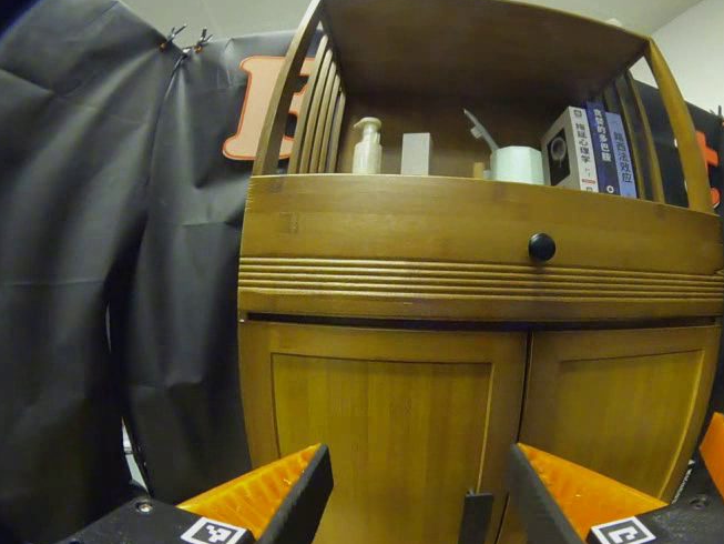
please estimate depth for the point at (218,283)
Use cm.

about 72.0 cm

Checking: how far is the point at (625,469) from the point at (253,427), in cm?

about 41.2 cm

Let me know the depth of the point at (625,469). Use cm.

about 25.7 cm

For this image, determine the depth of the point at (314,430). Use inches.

about 12.0 in

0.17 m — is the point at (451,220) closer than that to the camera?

no

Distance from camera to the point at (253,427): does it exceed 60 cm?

no

